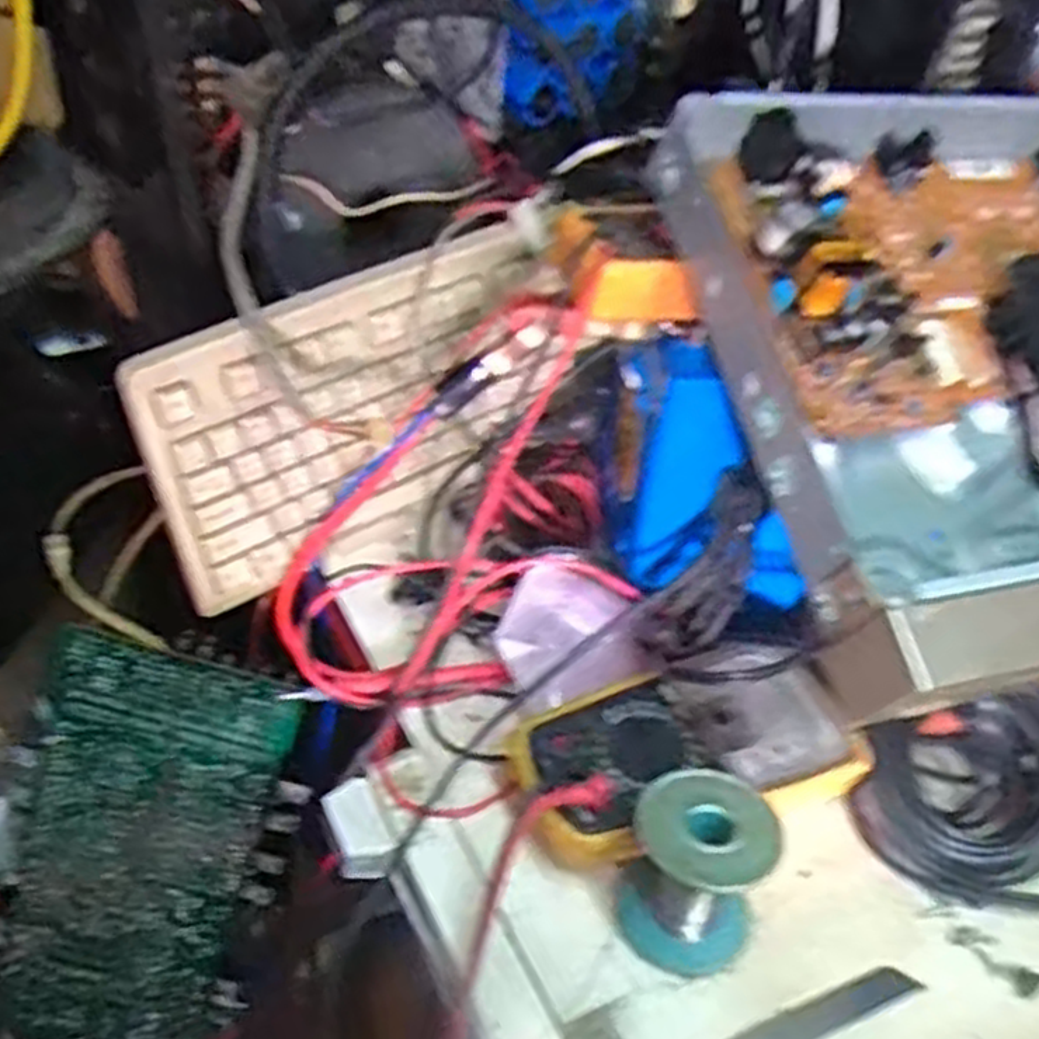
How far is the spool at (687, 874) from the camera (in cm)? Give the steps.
Endpoints: (728, 773), (652, 966)
Actual size: about 9.1 cm
Size in pixels = sqrt((728 - 652)^2 + (966 - 773)^2) = 207 px
Focal length: about 1020 px
Distance = focal length * actual size / size in pixels = 1020 * 9.1 / 207 = 44.8 cm
